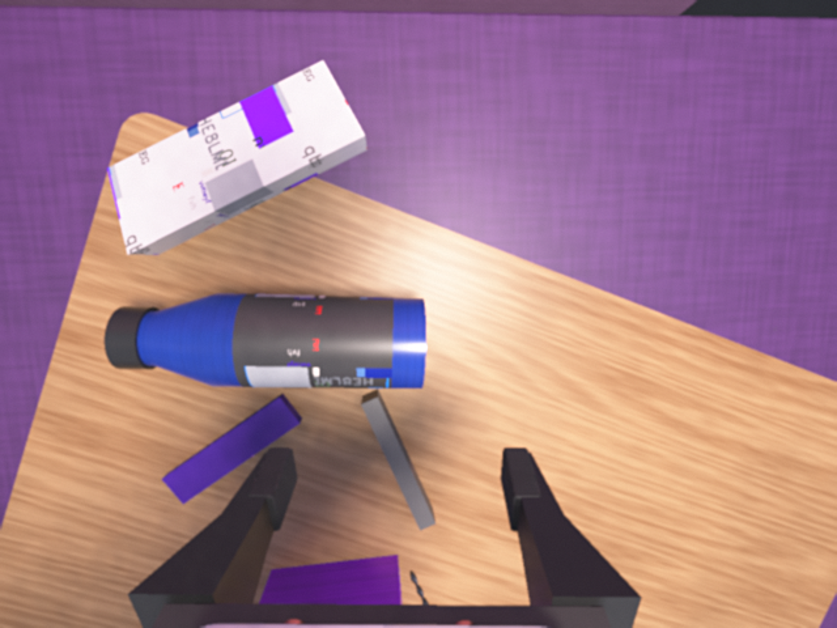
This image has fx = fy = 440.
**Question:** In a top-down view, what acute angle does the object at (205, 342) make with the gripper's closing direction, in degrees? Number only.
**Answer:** 3

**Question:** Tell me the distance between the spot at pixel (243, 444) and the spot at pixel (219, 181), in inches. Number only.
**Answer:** 5

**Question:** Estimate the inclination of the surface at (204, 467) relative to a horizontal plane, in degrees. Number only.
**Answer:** 0

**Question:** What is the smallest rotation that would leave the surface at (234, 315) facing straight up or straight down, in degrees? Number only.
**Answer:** 40

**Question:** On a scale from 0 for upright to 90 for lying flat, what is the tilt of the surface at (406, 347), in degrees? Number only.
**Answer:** 84

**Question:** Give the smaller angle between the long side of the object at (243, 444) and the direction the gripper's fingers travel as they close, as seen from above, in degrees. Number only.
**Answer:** 34

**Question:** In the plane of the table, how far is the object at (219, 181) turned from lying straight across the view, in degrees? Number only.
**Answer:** 27

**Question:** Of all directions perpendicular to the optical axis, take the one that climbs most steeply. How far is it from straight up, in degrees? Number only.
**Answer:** 82

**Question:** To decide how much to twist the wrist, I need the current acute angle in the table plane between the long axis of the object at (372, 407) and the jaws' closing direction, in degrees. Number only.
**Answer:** 67

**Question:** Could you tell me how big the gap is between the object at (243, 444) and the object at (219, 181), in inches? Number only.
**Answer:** 4

